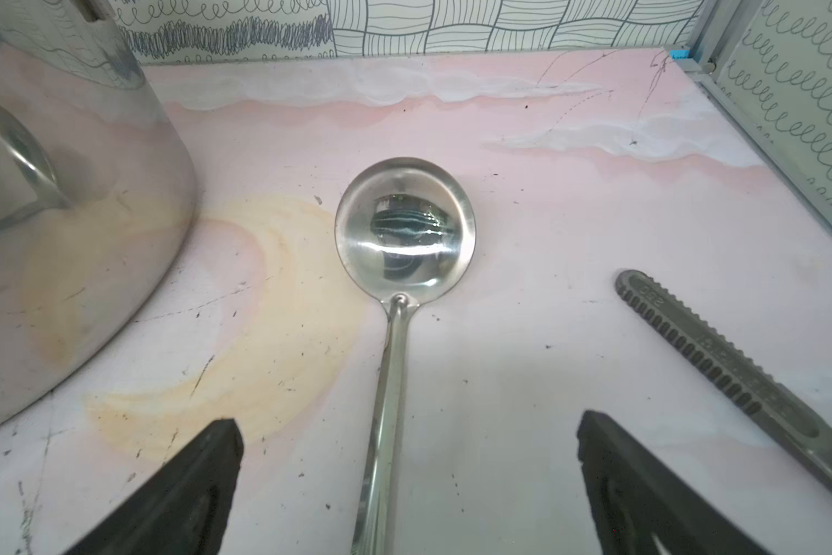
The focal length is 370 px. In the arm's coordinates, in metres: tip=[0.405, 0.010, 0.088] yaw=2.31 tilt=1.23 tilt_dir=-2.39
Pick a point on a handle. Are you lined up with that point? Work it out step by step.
Handle: pixel (371, 523)
Spot straight below the gripper: (412, 495)
Offset right in the picture ≈ -0.016 m
Offset up in the picture ≈ -0.009 m
Picture right, in the arm's axes = (cos(yaw), sin(yaw)) = (cos(2.31), sin(2.31)) = (-0.674, 0.739)
Picture up, in the arm's axes = (-sin(yaw), cos(yaw)) = (-0.739, -0.674)
Move = offset right · picture right + offset up · picture up = -0.016 · (-0.674, 0.739) + (-0.009) · (-0.739, -0.674) = (0.017, -0.006) m
Target = tip + move = (0.405, 0.010) + (0.017, -0.006) = (0.422, 0.004) m
Length of the move = √(0.017² + (-0.006)²) = 0.018 m
Lined up (within 0.02 m)? 0.018 < 0.02, so yes
